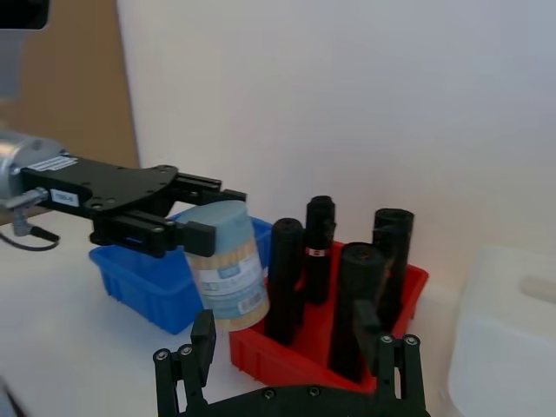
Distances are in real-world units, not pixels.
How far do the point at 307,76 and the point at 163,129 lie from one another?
1.391 feet

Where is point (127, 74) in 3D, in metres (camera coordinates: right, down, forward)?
(-0.375, -0.338, 0.851)

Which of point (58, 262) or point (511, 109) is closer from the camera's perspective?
point (511, 109)

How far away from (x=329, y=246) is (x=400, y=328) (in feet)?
0.454

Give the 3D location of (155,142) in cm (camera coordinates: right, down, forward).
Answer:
(-31.1, -17.2, 87.9)

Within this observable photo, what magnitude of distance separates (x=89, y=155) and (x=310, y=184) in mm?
559

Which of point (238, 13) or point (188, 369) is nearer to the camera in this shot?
point (188, 369)

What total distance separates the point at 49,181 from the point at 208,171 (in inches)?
22.61

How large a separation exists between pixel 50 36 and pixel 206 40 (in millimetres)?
325

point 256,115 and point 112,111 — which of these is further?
point 112,111

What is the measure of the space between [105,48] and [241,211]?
2.556 ft

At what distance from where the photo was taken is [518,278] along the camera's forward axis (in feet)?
1.427

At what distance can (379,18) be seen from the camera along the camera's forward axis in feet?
1.601

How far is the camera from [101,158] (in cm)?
85.6

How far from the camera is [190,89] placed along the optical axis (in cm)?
74.6

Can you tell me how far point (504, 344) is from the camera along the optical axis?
1.411 ft

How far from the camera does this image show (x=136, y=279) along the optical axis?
435 mm

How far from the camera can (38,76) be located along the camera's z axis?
27.58 inches

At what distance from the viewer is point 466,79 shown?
447 millimetres

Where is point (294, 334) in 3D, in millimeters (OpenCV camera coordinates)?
(22, 159, 431)

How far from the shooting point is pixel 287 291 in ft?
1.275

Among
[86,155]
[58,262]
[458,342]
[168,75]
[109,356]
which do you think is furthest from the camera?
[86,155]

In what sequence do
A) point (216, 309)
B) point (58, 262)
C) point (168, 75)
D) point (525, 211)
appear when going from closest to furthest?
point (216, 309) < point (525, 211) < point (58, 262) < point (168, 75)
